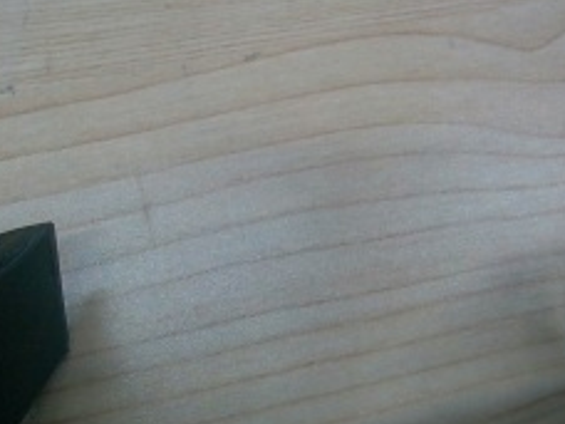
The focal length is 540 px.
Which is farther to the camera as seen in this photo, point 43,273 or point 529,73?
point 529,73

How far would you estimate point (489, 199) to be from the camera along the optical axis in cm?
11.4

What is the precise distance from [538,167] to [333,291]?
5.4cm

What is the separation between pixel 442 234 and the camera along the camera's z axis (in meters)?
0.11

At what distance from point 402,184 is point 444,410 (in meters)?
0.05

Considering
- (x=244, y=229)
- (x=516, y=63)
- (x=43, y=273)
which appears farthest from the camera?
(x=516, y=63)

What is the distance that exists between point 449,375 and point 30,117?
4.08 inches

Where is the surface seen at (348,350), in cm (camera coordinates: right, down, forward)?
(1.2, 2.6, 9.9)

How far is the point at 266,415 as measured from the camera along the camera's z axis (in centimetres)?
9.3

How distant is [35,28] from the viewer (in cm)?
13.3

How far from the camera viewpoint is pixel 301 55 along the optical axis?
0.13 m

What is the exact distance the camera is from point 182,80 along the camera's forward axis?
12.6 cm

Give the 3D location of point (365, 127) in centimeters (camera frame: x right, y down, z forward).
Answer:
(1.8, -1.9, 12.1)

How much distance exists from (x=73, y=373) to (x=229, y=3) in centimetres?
9.5

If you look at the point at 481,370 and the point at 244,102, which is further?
the point at 244,102

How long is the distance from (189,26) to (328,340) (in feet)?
0.28

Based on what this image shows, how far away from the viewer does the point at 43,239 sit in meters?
0.08

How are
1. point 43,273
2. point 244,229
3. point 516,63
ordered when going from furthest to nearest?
point 516,63
point 244,229
point 43,273

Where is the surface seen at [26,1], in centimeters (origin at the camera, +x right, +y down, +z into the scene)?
(-6.5, -5.4, 13.6)

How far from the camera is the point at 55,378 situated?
0.10 metres

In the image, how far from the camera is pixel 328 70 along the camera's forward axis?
12.8 centimetres

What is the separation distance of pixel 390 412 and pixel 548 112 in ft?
0.25

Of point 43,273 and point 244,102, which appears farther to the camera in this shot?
point 244,102
